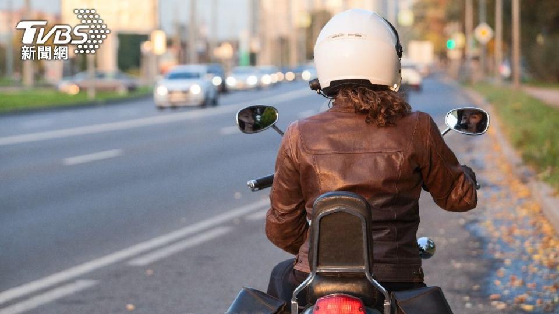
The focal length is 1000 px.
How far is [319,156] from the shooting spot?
122 inches

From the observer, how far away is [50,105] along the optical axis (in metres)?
36.4

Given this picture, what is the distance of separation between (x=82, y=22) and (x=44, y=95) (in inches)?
1234

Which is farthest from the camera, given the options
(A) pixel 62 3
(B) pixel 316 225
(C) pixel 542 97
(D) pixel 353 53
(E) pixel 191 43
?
(E) pixel 191 43

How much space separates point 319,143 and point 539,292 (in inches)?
160

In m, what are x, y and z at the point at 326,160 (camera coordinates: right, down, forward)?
(0.15, 0.01, 3.10)

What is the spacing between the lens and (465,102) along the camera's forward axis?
37.9 m

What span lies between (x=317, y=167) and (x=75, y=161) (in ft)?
45.6

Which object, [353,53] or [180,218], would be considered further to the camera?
[180,218]

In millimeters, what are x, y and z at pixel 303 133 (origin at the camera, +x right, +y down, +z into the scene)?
(76, -75, 3148)

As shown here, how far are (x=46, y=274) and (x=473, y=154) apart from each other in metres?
11.3

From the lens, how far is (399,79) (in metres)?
3.33

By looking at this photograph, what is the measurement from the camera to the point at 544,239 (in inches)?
346

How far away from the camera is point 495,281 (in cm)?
709

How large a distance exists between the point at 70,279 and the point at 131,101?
128ft

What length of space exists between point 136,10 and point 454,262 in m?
49.8

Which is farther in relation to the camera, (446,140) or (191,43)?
(191,43)

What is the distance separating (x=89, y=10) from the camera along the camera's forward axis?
15789 millimetres

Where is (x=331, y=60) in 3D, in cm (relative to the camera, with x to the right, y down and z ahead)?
(17, -32, 327)

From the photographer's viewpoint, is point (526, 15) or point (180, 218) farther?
point (526, 15)

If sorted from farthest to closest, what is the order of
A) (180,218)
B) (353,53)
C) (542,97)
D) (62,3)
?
1. (62,3)
2. (542,97)
3. (180,218)
4. (353,53)

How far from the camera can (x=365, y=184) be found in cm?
304

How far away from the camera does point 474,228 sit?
9516mm
